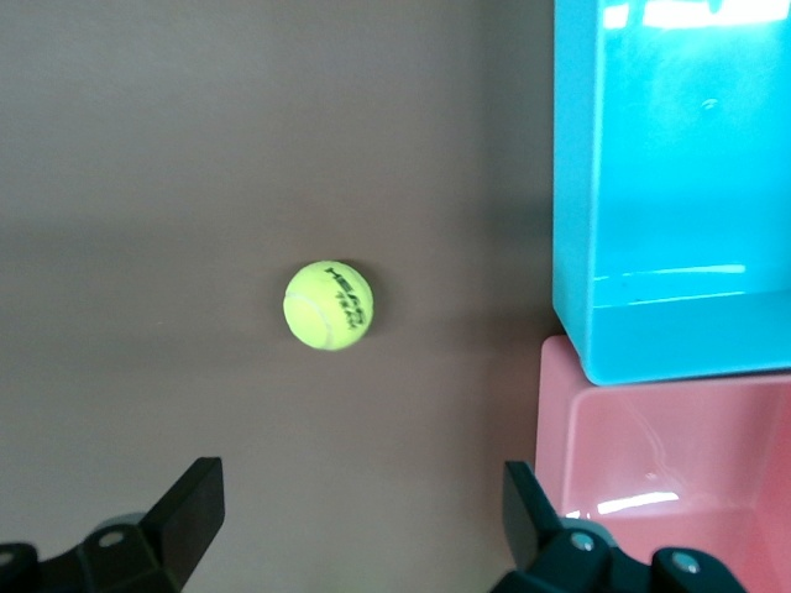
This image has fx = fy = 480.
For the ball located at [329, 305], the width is 0.065 m.
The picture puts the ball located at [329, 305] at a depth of 0.328 m.
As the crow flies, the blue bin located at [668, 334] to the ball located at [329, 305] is 0.249 m.
